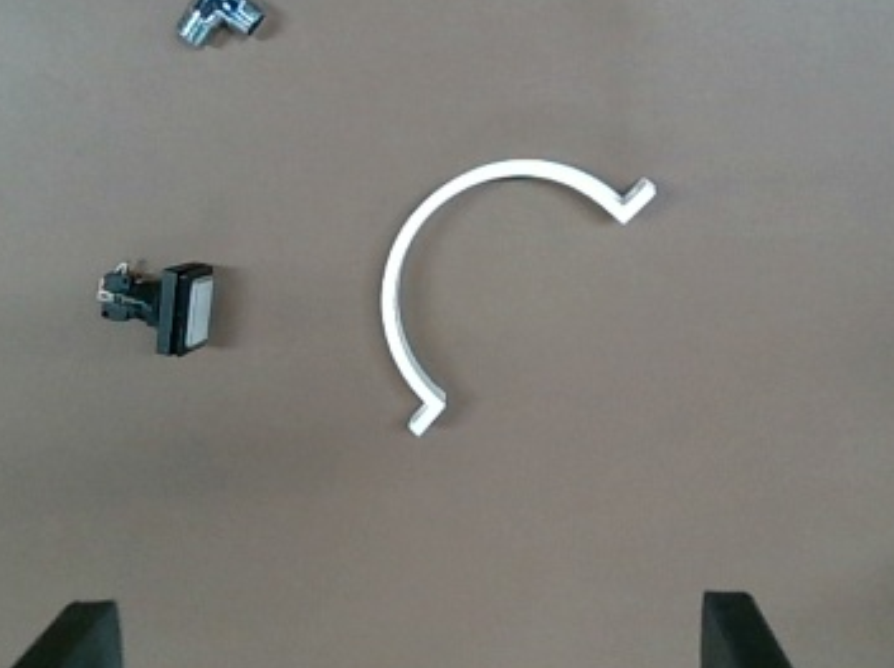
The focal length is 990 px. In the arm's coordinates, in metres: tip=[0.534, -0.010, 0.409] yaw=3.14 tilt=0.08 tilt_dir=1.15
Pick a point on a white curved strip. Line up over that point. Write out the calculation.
White curved strip: pixel (512, 170)
Going straight down, the gripper lands at: (485, 236)
Offset right in the image ~ 0.017 m
Offset up in the image ~ 0.039 m
Image right, in the arm's axes = (cos(yaw), sin(yaw)) = (cos(3.14), sin(3.14)) = (-1.000, 0.002)
Image up, in the arm's axes = (-sin(yaw), cos(yaw)) = (-0.002, -1.000)
Move = offset right * image right + offset up * image up = 0.017 * (-1.000, 0.002) + 0.039 * (-0.002, -1.000) = (-0.017, -0.039) m
New position = tip + move = (0.534, -0.010) + (-0.017, -0.039) = (0.517, -0.049) m
Length of the move = sqrt((-0.017)**2 + (-0.039)**2) = 0.043 m
Lined up before the move (within 0.02 m)? 0.043 >= 0.02, so no
